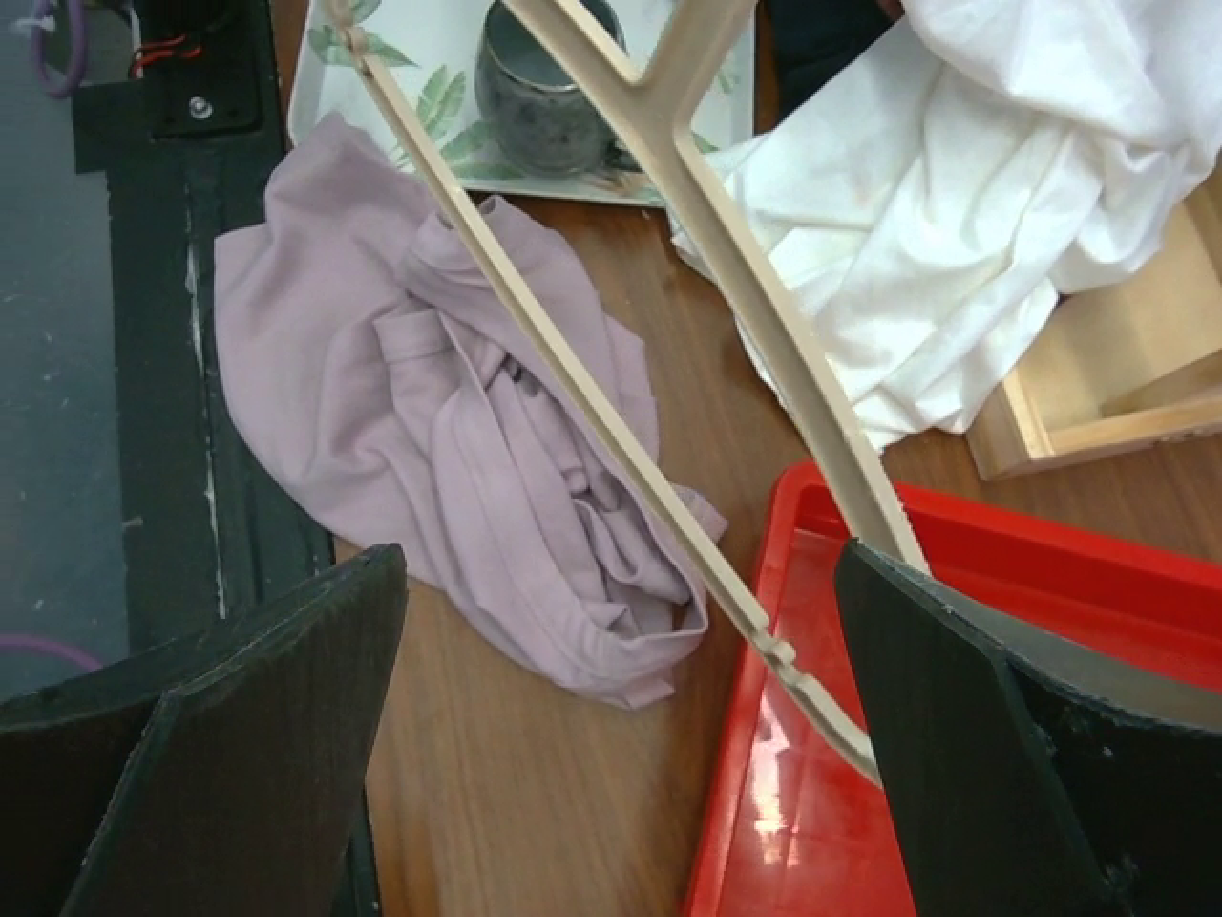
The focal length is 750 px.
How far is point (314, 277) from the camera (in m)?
0.463
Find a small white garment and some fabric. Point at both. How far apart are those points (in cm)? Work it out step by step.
Small white garment: pixel (999, 161), depth: about 41.3 cm
Fabric: pixel (388, 390), depth: about 43.6 cm
Offset in the image plane: about 36.7 cm
Depth offset = 43.6 - 41.3 = 2.3 cm
Straight-line distance = sqrt(offset in the image plane^2 + depth offset^2) = sqrt(36.7^2 + 2.3^2) = 36.8 cm
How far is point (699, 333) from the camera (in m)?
0.484
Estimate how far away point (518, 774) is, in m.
0.410
